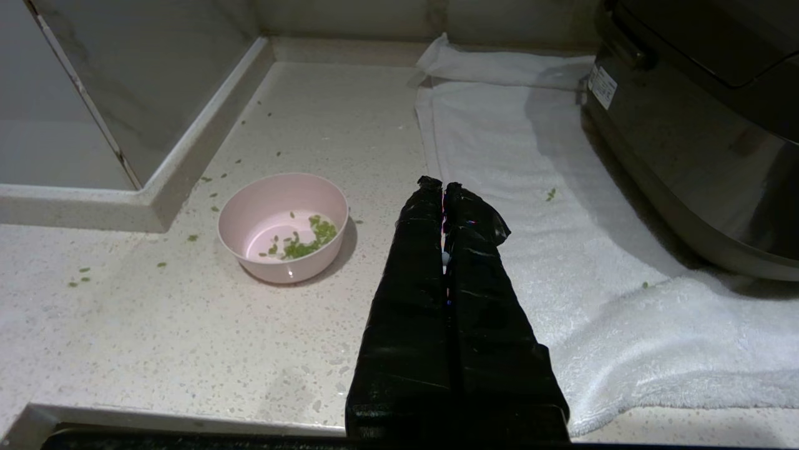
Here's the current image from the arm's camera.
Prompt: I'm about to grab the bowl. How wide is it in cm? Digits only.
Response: 11.5

